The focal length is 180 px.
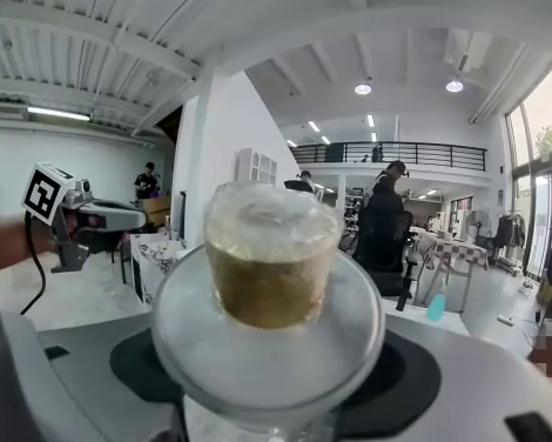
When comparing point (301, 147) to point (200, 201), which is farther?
point (301, 147)

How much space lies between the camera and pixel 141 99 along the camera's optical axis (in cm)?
231.1

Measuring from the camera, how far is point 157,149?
13.906ft

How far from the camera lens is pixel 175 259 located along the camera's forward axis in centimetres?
162.0

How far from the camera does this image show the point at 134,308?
59.93 inches

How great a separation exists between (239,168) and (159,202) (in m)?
1.511

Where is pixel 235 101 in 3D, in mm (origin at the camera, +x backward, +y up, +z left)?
(-2822, 2171, 724)

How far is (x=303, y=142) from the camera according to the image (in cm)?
720.4

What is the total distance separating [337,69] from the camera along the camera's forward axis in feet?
15.748

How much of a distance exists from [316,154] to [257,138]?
13.522 ft

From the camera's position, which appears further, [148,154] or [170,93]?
[148,154]

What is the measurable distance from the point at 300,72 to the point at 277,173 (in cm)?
436.4

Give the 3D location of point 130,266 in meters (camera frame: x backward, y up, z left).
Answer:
(-2.417, -0.764, 2.422)

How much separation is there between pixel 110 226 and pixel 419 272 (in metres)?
2.692

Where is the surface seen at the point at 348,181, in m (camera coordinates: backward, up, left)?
(-6.343, 1.473, -2.713)

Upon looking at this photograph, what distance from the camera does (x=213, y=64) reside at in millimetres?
1496

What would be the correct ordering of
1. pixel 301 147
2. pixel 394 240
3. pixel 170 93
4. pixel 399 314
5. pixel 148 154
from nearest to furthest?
pixel 399 314
pixel 394 240
pixel 170 93
pixel 148 154
pixel 301 147

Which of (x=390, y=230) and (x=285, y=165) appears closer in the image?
(x=390, y=230)

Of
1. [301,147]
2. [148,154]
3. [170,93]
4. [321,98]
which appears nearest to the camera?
[170,93]

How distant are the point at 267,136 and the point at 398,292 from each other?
145.95 inches

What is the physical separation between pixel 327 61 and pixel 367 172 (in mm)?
3914

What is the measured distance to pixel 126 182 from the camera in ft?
12.071

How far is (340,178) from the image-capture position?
246.90 inches
